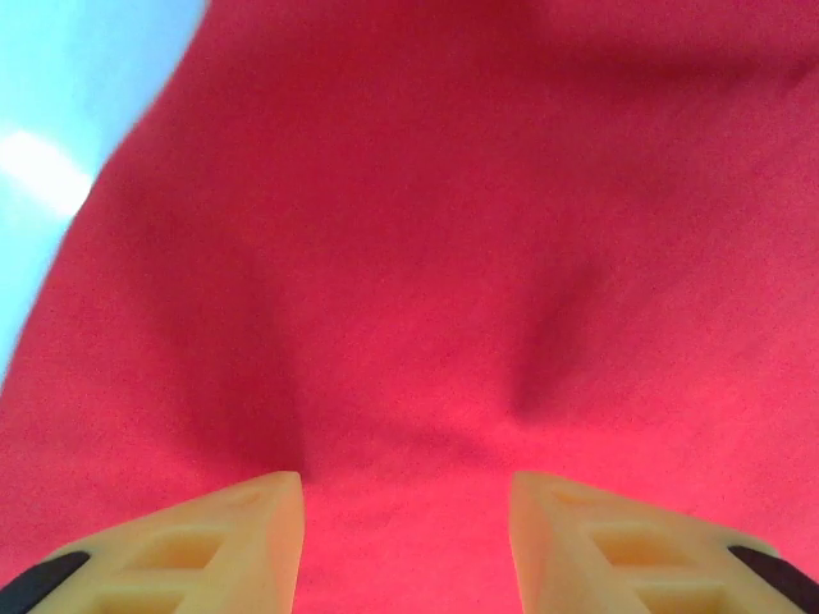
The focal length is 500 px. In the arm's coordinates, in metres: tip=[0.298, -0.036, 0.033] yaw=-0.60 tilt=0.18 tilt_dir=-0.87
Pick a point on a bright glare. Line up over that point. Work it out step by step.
Bright glare: at (44, 172)
Spot straight below the gripper: (393, 445)
Error right in the image ≈ -0.051 m
Error up in the image ≈ 0.058 m
Image right, in the arm's axes = (cos(yaw), sin(yaw)) = (cos(-0.60), sin(-0.60)) = (0.825, -0.565)
Image up, in the arm's axes = (-sin(yaw), cos(yaw)) = (0.565, 0.825)
Move = error right × image right + error up × image up = -0.051 × (0.825, -0.565) + 0.058 × (0.565, 0.825) = (-0.009, 0.077) m
Goal = tip + move = (0.298, -0.036) + (-0.009, 0.077) = (0.289, 0.041) m
Distance to move = √((-0.009)² + 0.077²) = 0.078 m
Lined up already (within 0.02 m)? 0.078 ≥ 0.02, so no
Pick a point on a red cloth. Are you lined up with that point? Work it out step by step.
Red cloth: at (407, 252)
Spot straight below the gripper: (393, 445)
Error right in the image ≈ 0.002 m
Error up in the image ≈ 0.043 m
Image right, in the arm's axes = (cos(yaw), sin(yaw)) = (cos(-0.60), sin(-0.60)) = (0.825, -0.565)
Image up, in the arm's axes = (-sin(yaw), cos(yaw)) = (0.565, 0.825)
Move = error right × image right + error up × image up = 0.002 × (0.825, -0.565) + 0.043 × (0.565, 0.825) = (0.026, 0.034) m
Goal = tip + move = (0.298, -0.036) + (0.026, 0.034) = (0.324, -0.002) m
Distance to move = √(0.026² + 0.034²) = 0.043 m
Lined up (within 0.02 m)? 0.043 ≥ 0.02, so no
